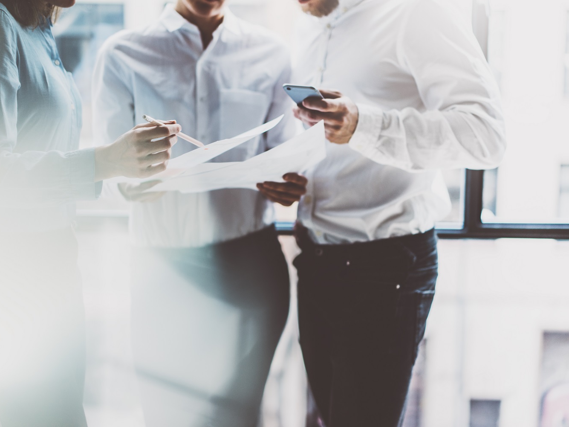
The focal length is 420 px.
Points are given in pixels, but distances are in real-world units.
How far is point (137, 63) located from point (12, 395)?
0.84 meters

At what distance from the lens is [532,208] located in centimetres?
164

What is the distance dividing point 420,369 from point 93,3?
187cm

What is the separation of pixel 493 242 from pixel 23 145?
60.6 inches

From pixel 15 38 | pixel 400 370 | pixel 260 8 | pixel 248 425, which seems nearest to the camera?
pixel 15 38

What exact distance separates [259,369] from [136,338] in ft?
1.21

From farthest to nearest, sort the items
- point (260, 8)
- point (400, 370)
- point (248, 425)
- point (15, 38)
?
point (260, 8) → point (248, 425) → point (400, 370) → point (15, 38)

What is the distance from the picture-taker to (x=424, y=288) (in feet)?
3.33

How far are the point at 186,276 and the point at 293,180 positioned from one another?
41 centimetres

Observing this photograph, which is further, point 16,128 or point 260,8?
point 260,8

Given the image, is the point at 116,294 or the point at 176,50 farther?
the point at 116,294

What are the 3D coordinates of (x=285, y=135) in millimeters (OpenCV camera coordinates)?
(3, -222, 1199)

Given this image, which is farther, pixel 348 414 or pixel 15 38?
pixel 348 414

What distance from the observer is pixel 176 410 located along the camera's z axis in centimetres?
126

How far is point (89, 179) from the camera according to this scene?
0.76 m

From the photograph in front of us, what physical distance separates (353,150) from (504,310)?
1.07 metres

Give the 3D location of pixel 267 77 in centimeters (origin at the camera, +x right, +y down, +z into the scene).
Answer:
(-5, -37, 115)

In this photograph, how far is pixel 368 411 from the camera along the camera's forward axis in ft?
3.36

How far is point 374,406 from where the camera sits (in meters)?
1.02

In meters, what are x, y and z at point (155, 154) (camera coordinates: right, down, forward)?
(-0.23, -0.11, 0.75)

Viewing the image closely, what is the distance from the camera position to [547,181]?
1690 mm

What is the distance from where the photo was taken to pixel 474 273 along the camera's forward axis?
5.37 ft

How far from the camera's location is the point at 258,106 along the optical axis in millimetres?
1145
